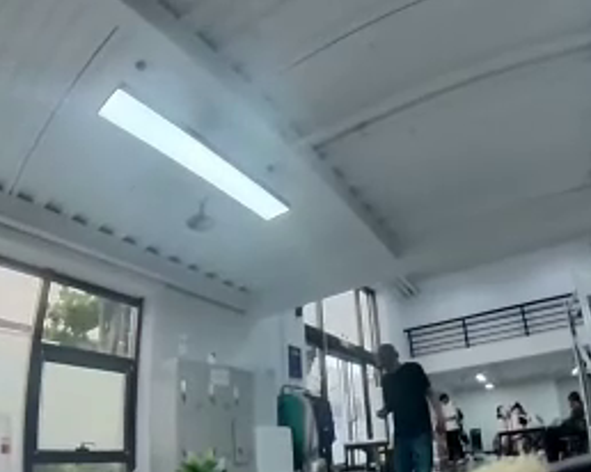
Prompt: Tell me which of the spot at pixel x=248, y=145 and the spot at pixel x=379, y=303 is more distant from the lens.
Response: spot at pixel x=379, y=303

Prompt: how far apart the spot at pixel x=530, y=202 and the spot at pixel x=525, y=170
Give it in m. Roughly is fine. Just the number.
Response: 0.4

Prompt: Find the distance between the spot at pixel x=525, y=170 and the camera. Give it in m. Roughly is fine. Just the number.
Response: 2.4

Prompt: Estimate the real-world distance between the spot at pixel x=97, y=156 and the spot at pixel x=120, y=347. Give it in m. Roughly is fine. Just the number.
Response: 1.8

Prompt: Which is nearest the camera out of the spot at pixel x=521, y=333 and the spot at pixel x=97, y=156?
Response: spot at pixel x=97, y=156

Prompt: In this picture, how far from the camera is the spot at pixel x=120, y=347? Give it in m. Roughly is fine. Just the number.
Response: 3.1

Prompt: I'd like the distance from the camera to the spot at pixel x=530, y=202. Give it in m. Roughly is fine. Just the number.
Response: 2.7

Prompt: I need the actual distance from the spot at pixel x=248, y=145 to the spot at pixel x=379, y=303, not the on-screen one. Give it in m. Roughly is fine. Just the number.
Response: 3.8

